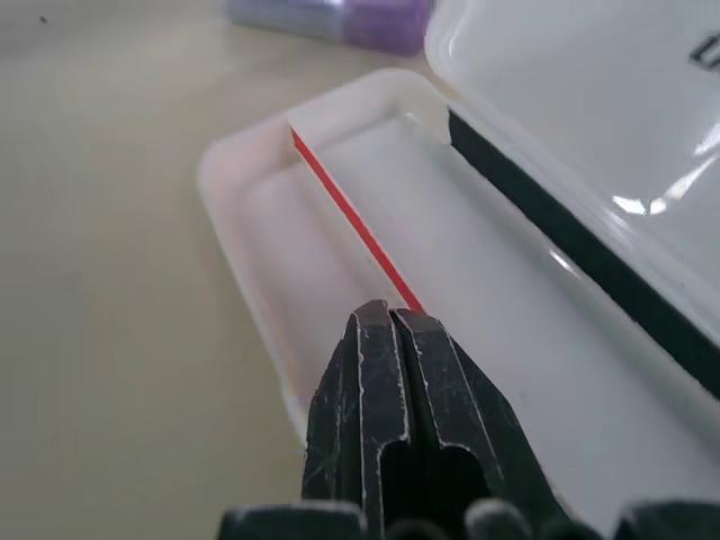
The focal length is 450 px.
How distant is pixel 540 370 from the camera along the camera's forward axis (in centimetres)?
10.4

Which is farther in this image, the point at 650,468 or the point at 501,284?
the point at 501,284

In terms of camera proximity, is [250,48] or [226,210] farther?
[250,48]

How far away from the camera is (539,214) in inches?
4.82

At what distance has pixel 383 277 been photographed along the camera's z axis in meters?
0.127

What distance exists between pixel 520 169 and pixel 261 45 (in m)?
0.141

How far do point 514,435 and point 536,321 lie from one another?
0.054 meters

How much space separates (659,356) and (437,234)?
0.061m

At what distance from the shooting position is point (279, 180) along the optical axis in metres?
0.153

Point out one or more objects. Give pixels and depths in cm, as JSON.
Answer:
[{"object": "thin red stick pen", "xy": [354, 219], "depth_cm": 13.6}, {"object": "thin black pen", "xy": [574, 241], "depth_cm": 11.5}]

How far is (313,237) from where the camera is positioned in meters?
0.138

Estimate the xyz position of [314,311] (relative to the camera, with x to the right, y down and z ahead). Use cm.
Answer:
(-1.1, 1.2, 12.4)

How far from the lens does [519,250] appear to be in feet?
0.392

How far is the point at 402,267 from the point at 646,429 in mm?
68

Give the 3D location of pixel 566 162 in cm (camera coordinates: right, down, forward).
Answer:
(5.7, -2.9, 11.8)

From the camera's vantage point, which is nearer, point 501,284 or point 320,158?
point 501,284

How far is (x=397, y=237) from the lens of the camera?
13.0 centimetres

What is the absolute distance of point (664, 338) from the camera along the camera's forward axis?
10.2cm
